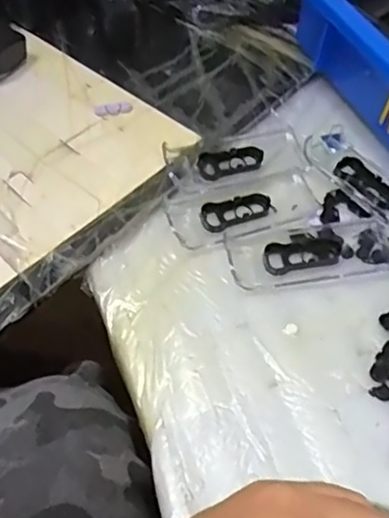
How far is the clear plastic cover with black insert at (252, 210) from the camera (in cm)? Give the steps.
Endpoints: (169, 225), (310, 188)
Real span: about 10.4 cm
Apparent span = sqrt((310 - 169)^2 + (225 - 188)^2) = 146 px
Focal length: about 580 px
Depth = focal length * real span / apparent span = 580 * 10.4 / 146 = 41.3 cm
